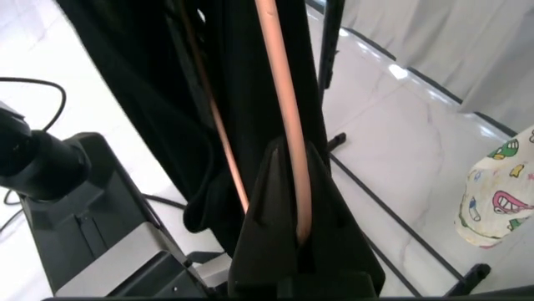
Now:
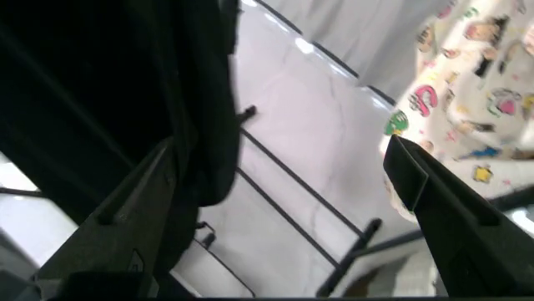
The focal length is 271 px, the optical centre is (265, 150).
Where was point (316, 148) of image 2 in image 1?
[409, 178]
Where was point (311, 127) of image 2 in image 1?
[404, 156]
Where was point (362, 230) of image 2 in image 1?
[463, 274]
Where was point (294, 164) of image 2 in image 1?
[383, 193]
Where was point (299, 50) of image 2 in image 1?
[392, 76]
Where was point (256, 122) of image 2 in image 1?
[345, 149]
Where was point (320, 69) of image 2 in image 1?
[416, 95]
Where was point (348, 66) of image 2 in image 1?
[449, 91]
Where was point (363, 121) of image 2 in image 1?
[467, 151]
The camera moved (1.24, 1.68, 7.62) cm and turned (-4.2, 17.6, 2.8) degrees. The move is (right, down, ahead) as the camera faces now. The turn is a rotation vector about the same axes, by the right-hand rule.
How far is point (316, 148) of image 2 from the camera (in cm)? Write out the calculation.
Match in image 1: (409, 178)
Lens distortion: small
Corrected for the turn = (409, 178) rotated by (4.2, -17.6, -2.8) degrees = (315, 152)
Parallax in y = 152 − 148 = 4 px, too small to triangulate
Depth by eye ≈ 124.9 cm
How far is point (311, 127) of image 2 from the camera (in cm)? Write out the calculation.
Match in image 1: (404, 156)
Lens distortion: small
Corrected for the turn = (404, 156) rotated by (4.2, -17.6, -2.8) degrees = (310, 132)
Parallax in y = 132 − 127 = 5 px, too small to triangulate
Depth by eye ≈ 129.7 cm
